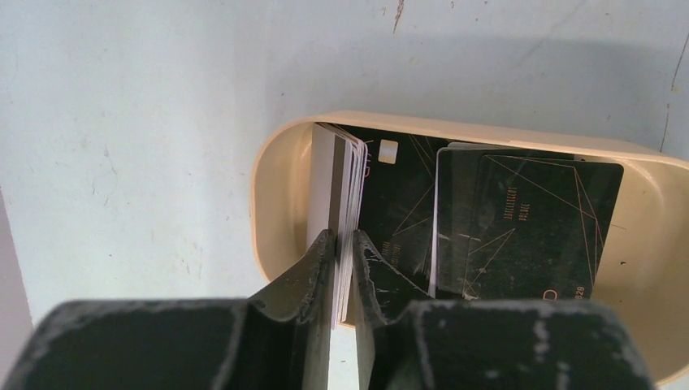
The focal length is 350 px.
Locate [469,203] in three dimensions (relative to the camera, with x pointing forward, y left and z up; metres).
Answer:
(0.156, -0.055, -0.003)

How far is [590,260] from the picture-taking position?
15.0 centimetres

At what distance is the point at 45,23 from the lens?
0.228 meters

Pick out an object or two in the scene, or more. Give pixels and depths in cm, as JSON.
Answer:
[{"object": "oval beige tray", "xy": [268, 195], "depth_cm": 18.1}]

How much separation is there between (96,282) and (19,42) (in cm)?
18.9

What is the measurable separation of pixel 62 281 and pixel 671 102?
1.445 feet

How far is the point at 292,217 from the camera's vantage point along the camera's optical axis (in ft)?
0.643

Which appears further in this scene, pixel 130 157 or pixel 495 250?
pixel 130 157

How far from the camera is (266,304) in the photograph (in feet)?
0.245

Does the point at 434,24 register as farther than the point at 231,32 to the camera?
No

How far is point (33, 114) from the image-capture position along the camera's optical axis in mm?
257

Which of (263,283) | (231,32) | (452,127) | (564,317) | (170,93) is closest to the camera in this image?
(564,317)

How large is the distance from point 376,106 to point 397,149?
33 millimetres

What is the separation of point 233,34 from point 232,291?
0.170m

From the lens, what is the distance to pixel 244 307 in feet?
0.111

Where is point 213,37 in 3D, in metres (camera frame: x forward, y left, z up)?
(0.195, 0.075, 0.089)

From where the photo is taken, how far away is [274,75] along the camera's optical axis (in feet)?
0.626

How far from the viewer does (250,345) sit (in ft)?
0.117
